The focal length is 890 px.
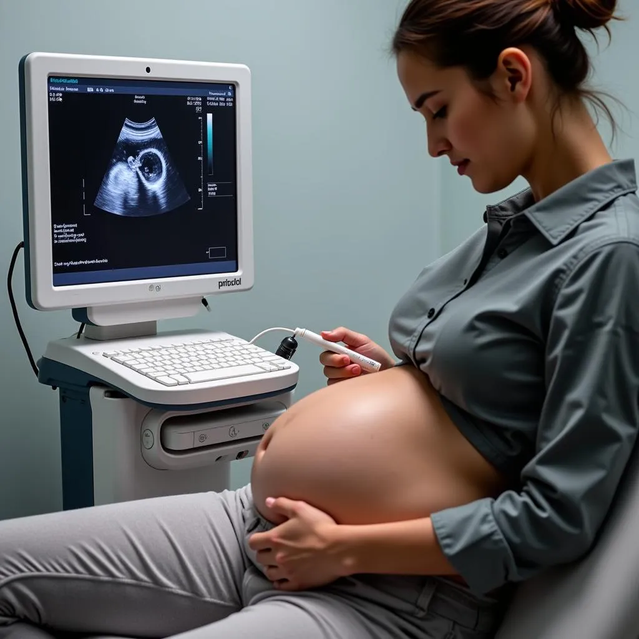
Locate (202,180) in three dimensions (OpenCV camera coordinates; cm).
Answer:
(-23, -28, 179)

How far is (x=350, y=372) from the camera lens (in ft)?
5.03

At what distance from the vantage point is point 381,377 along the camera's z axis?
4.05 feet

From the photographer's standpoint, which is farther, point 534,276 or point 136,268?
point 136,268

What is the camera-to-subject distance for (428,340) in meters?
1.16

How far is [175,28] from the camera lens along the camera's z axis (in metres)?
2.16

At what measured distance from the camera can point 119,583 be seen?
3.88 feet

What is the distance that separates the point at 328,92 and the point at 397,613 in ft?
5.58

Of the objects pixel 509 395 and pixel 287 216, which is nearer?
pixel 509 395

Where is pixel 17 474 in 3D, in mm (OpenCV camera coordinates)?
(-697, 357, 2059)

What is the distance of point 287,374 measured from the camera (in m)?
1.65

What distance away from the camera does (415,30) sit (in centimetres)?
113

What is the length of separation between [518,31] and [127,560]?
2.77ft

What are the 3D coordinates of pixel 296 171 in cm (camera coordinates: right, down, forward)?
(-6, -40, 243)

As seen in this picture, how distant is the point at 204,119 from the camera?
5.80 ft

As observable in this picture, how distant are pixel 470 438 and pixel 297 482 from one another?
23cm

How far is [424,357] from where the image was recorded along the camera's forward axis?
1.16 metres

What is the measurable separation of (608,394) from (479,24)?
1.55 feet

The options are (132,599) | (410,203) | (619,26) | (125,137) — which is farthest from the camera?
(410,203)

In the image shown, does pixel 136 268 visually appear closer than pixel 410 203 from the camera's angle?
Yes

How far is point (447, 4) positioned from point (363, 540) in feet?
2.16

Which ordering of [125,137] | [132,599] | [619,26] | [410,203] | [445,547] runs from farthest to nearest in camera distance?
1. [410,203]
2. [619,26]
3. [125,137]
4. [132,599]
5. [445,547]

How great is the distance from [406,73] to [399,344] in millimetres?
365
